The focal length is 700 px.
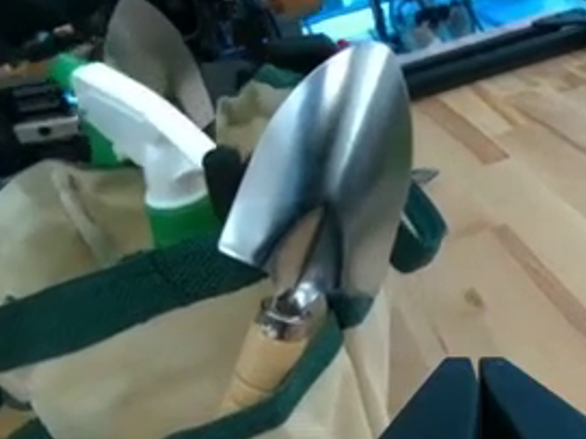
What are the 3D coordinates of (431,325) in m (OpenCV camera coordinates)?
(0.076, 0.058, 0.377)

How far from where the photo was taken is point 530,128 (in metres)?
0.572

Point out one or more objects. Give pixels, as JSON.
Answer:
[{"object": "bag", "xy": [143, 357]}]

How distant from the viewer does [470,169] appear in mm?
536

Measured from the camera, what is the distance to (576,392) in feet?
0.972

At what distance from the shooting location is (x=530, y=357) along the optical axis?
1.072ft

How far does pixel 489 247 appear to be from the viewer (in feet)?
1.405

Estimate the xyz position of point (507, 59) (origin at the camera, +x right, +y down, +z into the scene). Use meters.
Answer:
(0.223, -0.167, 0.718)

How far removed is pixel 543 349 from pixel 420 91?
43.7 cm

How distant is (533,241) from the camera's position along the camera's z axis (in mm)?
420

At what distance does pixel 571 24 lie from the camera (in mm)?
732

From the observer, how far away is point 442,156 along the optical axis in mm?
573

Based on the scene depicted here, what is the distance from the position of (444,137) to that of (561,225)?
0.667ft

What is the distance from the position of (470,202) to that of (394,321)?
13.7 centimetres
